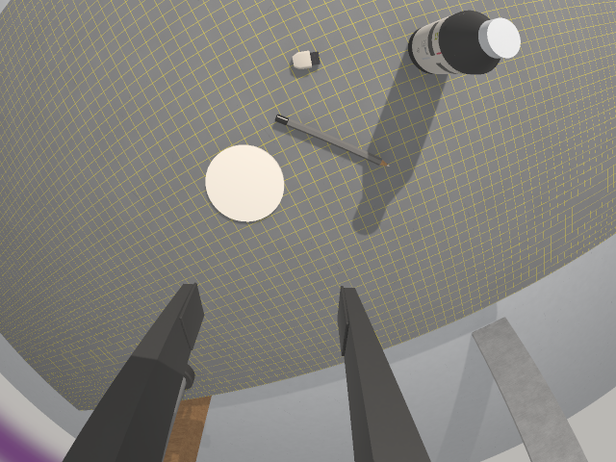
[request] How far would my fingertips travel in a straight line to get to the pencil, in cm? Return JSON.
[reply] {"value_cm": 27}
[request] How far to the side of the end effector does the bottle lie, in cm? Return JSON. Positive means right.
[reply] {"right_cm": 13}
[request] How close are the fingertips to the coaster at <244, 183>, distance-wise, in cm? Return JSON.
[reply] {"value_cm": 29}
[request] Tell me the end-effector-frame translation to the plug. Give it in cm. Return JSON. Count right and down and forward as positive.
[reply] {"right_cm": 1, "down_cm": -8, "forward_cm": 27}
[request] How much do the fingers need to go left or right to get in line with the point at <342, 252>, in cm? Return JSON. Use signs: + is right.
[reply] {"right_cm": 6}
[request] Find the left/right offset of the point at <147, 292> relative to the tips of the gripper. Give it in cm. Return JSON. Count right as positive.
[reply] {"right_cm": -24}
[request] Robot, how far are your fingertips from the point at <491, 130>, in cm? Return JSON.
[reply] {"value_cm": 37}
